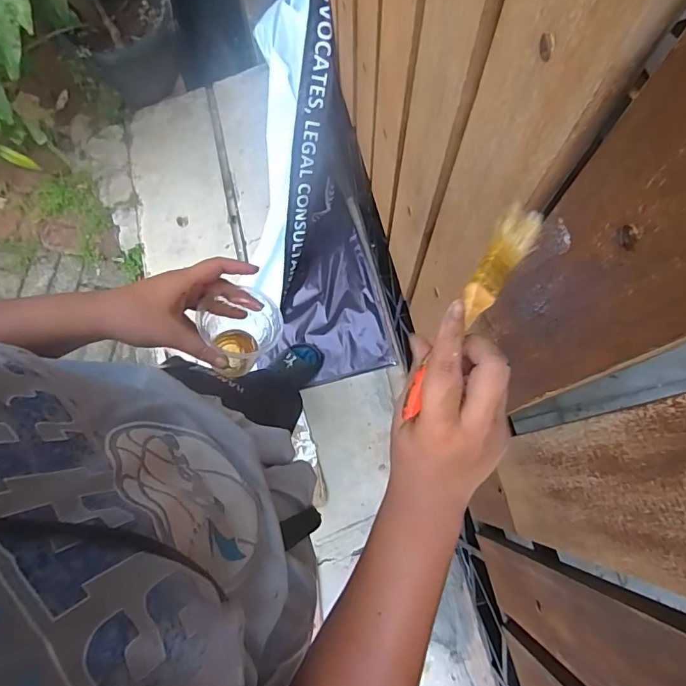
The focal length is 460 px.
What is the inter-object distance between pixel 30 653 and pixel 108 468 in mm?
110

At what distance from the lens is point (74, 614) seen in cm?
18.2

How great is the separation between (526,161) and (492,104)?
0.268 ft

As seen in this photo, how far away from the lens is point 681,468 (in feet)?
1.00

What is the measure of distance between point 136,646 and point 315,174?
55.66 inches

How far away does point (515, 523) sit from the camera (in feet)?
2.17

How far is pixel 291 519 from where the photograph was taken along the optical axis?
1.465ft

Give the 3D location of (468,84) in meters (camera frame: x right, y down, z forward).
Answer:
(0.132, -0.272, 0.487)

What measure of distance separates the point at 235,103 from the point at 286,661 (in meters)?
1.86

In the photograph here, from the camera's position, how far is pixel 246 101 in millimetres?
1771

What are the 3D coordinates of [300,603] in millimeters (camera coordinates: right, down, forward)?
(-39, 237, 423)

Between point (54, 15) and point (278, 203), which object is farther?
point (278, 203)

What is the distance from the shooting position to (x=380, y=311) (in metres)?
1.48

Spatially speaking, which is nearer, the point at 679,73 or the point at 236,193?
the point at 679,73

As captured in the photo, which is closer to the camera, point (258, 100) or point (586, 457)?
point (586, 457)

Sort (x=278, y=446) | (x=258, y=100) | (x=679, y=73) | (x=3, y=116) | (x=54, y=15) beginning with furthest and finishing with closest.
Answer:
(x=258, y=100) > (x=3, y=116) > (x=54, y=15) > (x=278, y=446) > (x=679, y=73)

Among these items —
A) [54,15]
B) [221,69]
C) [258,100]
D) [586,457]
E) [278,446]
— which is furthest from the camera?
[221,69]

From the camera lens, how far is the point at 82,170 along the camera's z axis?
6.057ft

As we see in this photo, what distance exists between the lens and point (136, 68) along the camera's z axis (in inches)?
65.59

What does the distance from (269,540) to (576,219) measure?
34.5cm

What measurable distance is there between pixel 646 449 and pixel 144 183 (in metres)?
1.88

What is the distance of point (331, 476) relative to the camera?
1408mm

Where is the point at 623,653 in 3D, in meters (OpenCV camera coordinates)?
(0.271, 0.299, 0.449)
